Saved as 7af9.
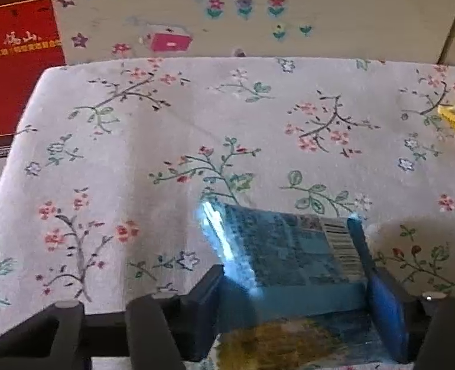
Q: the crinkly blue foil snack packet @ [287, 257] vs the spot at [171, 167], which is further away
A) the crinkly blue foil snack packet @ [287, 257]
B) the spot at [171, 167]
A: B) the spot at [171, 167]
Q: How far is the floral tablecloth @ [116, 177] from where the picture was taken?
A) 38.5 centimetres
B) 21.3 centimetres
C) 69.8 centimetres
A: B) 21.3 centimetres
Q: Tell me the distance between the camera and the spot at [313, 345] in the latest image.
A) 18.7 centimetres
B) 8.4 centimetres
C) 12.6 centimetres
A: C) 12.6 centimetres
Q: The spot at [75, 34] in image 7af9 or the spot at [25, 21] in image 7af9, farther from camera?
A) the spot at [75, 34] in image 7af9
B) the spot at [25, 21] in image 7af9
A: B) the spot at [25, 21] in image 7af9
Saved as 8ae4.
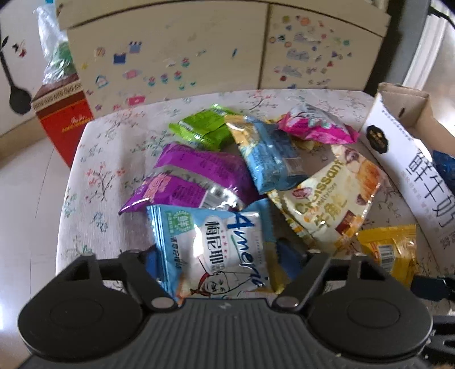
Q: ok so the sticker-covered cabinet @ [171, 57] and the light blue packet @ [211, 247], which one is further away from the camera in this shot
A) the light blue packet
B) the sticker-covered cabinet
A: B) the sticker-covered cabinet
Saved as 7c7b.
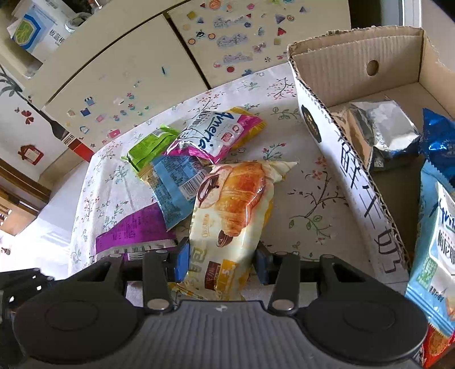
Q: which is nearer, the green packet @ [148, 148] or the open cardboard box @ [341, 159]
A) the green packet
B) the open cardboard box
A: B) the open cardboard box
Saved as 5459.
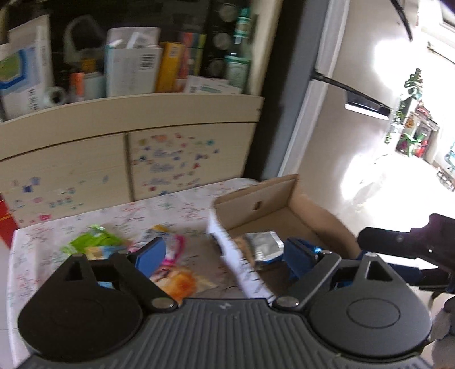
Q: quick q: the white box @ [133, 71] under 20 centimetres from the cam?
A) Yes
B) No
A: B) No
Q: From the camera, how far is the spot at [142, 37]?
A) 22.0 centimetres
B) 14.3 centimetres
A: A) 22.0 centimetres
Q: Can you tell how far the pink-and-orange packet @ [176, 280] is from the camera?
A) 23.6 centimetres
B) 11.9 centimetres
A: A) 23.6 centimetres
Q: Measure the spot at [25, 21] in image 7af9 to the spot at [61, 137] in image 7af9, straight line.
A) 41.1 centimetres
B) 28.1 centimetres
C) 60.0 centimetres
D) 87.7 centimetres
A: B) 28.1 centimetres
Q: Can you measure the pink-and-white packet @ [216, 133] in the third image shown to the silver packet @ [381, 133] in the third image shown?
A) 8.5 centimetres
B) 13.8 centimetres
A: B) 13.8 centimetres
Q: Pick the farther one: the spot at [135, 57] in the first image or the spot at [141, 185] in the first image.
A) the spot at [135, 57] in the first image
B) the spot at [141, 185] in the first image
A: A) the spot at [135, 57] in the first image
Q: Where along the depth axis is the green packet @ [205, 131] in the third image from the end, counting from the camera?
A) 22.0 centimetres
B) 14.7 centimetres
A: A) 22.0 centimetres
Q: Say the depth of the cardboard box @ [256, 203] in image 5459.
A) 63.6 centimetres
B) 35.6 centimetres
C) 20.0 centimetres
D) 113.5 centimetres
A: B) 35.6 centimetres
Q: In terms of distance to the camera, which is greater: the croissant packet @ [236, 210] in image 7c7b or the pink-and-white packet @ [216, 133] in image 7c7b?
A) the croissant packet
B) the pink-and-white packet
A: B) the pink-and-white packet
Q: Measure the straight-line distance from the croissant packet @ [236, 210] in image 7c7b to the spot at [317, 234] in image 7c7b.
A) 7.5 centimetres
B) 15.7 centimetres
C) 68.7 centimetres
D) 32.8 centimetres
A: A) 7.5 centimetres
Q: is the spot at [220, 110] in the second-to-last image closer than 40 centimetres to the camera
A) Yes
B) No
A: A) Yes
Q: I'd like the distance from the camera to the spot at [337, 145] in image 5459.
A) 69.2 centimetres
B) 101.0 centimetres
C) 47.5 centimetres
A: C) 47.5 centimetres
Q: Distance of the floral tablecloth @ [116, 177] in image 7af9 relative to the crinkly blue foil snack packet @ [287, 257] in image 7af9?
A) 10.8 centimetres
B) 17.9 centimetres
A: A) 10.8 centimetres
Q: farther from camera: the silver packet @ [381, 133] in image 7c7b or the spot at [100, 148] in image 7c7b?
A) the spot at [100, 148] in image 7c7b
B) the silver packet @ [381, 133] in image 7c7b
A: A) the spot at [100, 148] in image 7c7b
